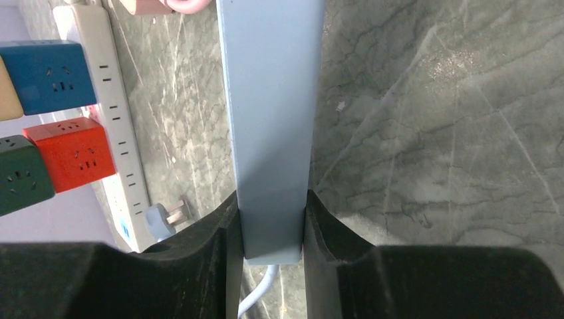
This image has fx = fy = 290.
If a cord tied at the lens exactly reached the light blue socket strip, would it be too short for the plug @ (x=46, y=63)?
Yes.

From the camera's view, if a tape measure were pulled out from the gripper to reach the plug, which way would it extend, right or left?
Left.

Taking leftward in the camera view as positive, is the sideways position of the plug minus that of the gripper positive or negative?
Positive.

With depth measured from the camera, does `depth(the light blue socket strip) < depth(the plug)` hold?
Yes.

